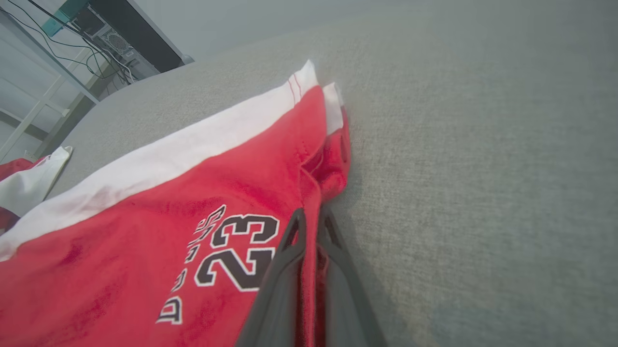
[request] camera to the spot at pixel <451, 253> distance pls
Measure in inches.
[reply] 3.4 in
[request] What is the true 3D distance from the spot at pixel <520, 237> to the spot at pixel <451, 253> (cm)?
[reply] 2.3 cm
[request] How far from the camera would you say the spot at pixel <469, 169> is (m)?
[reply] 0.099 m
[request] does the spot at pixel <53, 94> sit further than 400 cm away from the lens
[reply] No
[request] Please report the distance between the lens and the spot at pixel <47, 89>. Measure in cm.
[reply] 170.4 cm
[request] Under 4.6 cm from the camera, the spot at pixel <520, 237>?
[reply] No
